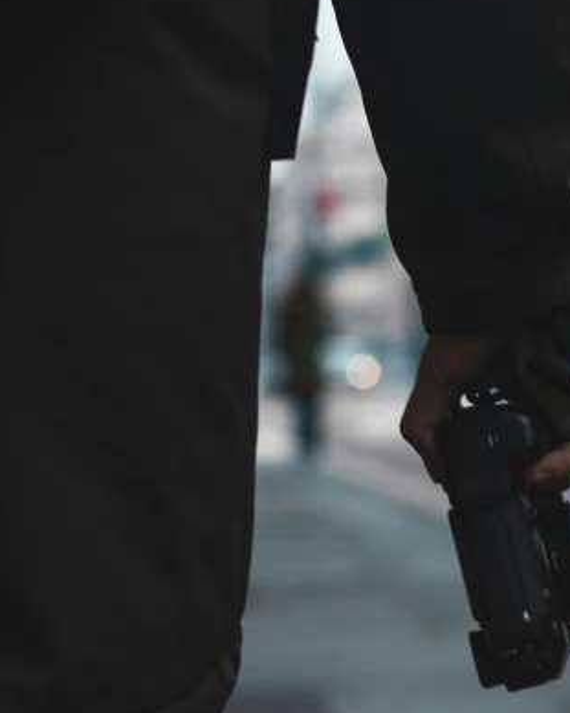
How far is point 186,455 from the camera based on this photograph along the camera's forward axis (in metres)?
1.45

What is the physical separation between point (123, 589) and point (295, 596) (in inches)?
300

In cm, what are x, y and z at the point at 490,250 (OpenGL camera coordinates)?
(14, 7, -165)

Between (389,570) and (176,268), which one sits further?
(389,570)

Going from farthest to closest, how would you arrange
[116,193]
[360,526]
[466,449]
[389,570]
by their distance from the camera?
[360,526] > [389,570] > [466,449] > [116,193]

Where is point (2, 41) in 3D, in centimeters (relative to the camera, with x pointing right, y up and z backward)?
(-17, 19, -143)

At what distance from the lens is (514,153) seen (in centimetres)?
164

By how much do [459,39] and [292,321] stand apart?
1984 cm

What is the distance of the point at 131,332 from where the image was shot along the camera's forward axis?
4.70 feet

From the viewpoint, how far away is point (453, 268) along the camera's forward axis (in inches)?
65.1

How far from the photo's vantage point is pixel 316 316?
21.3m

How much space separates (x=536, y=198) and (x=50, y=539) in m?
0.46

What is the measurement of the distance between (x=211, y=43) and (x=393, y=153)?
236mm

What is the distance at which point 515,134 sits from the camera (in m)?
1.64

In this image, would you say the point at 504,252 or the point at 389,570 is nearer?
the point at 504,252

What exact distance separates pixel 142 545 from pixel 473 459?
37 centimetres

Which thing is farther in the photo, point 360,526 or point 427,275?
point 360,526

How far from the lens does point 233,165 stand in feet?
4.87

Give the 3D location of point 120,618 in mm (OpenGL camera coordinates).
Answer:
(-99, -157, -1410)

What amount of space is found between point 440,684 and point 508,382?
4.91m

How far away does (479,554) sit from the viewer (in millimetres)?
1734

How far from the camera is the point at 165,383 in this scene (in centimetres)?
144

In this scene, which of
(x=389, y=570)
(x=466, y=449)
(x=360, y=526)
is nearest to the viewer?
(x=466, y=449)
